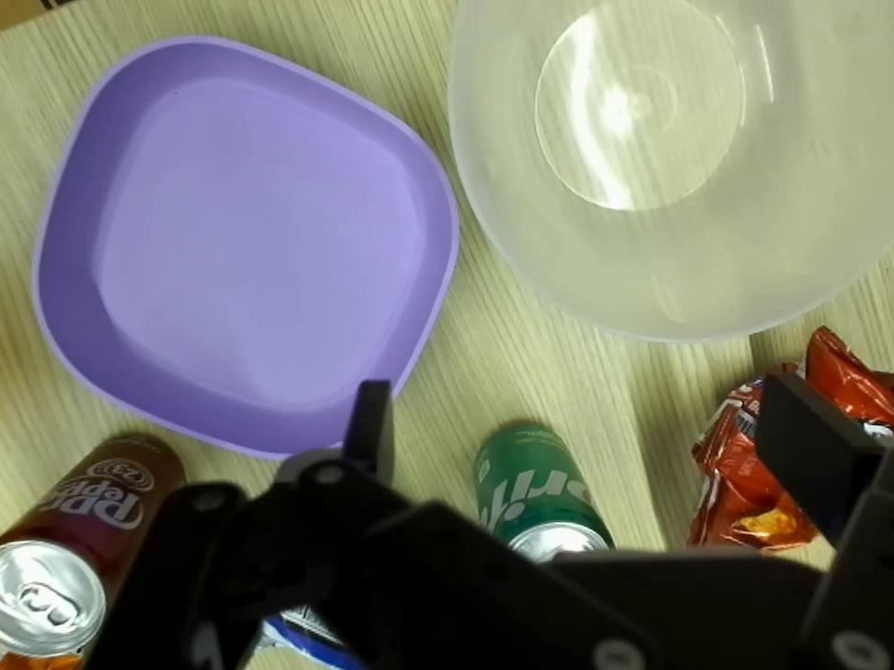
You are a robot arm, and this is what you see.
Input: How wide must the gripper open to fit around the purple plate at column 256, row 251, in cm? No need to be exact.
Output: Around 19 cm
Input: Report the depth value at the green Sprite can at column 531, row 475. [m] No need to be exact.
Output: Around 0.31 m
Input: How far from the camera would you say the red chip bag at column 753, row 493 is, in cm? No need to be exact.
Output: Around 34 cm
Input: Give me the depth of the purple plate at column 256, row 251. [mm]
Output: Around 346 mm
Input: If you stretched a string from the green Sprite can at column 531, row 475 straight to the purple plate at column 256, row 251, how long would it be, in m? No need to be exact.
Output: Around 0.18 m
